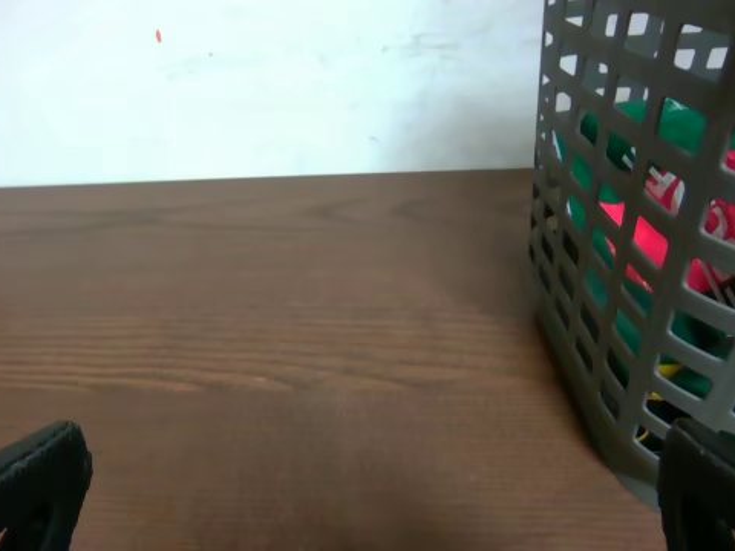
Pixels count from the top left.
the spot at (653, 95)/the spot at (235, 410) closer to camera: the spot at (653, 95)
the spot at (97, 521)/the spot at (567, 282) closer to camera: the spot at (97, 521)
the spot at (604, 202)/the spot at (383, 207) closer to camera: the spot at (604, 202)
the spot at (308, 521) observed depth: 251 mm
